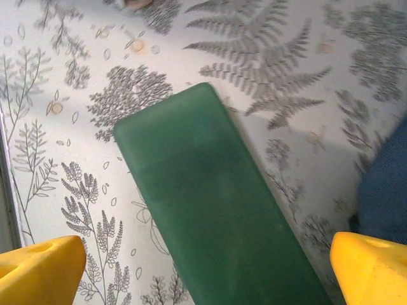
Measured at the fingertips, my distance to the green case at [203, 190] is 6.0cm.
